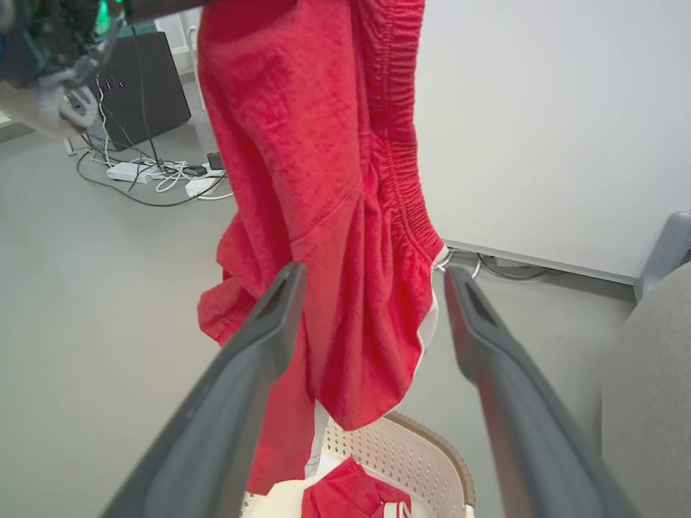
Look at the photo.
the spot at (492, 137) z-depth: 630 millimetres
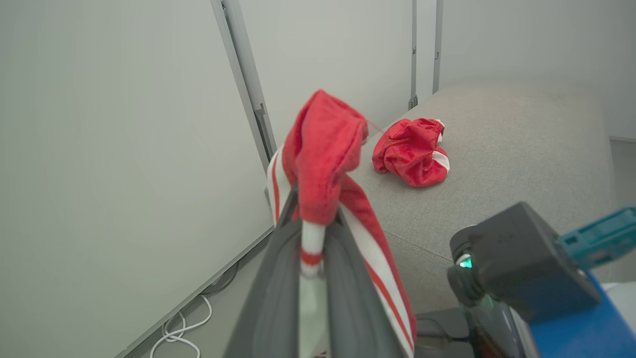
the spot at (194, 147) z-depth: 611 millimetres
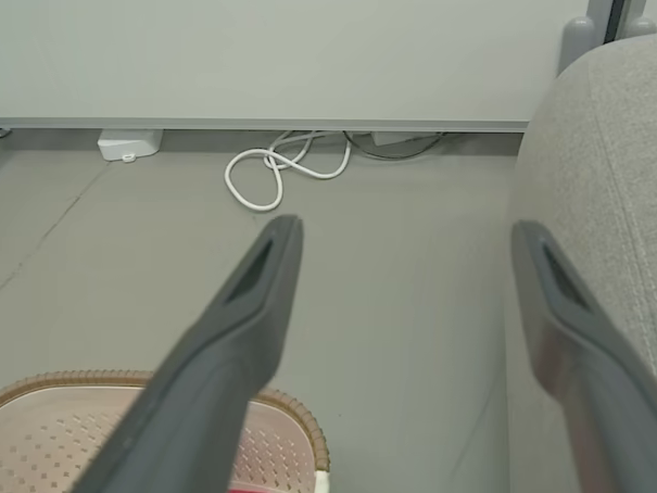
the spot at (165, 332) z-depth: 672 millimetres
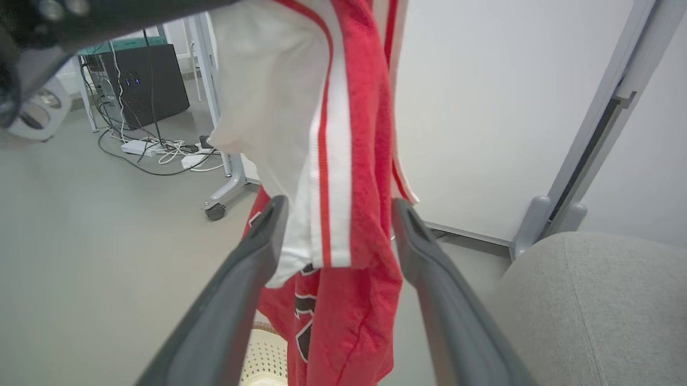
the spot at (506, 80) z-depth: 532 millimetres
